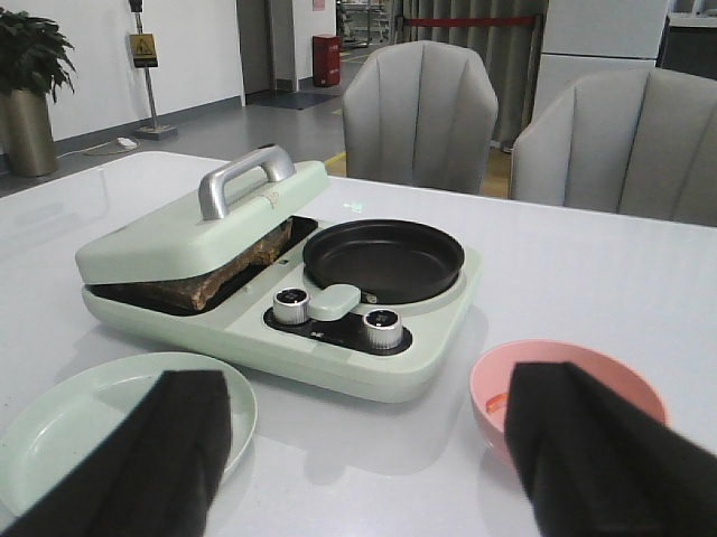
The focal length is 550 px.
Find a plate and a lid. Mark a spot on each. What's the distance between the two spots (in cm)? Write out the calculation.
Plate: pixel (73, 416), depth ≈ 45.1 cm
Lid: pixel (195, 234), depth ≈ 46.4 cm
Difference in the image plane ≈ 17.6 cm
Depth difference = 46.4 - 45.1 = 1.3 cm
Total distance = sqrt(difference in the image plane^2 + depth difference^2) = sqrt(17.6^2 + 1.3^2) = 17.6 cm
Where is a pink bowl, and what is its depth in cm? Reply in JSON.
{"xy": [491, 371], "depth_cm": 43.6}
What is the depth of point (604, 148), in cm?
126.0
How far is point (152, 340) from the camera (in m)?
0.556
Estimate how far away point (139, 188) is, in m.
0.975
